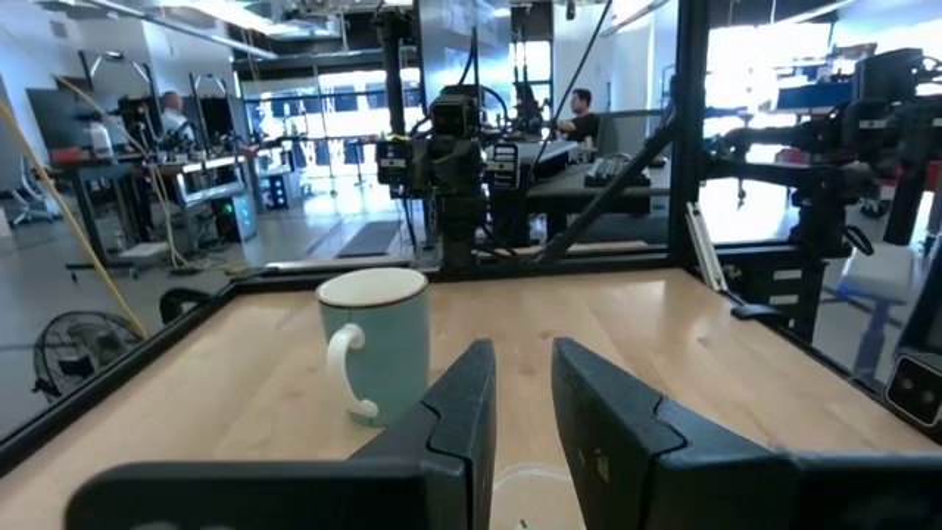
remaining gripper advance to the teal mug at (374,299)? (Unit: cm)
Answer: 24.8 cm
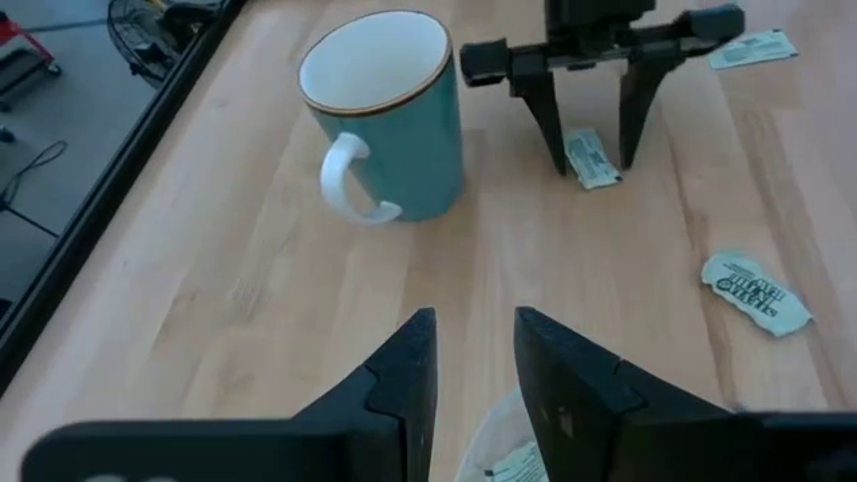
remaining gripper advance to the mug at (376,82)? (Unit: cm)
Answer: 16.1 cm
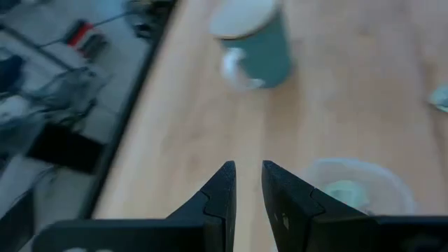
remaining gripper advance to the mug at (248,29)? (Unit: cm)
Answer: 18.9 cm
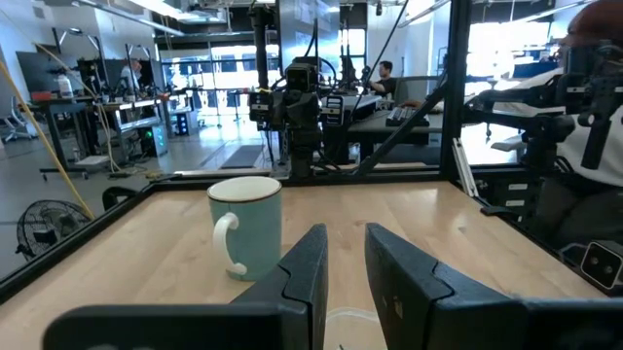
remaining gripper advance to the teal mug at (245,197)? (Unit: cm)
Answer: 24.5 cm
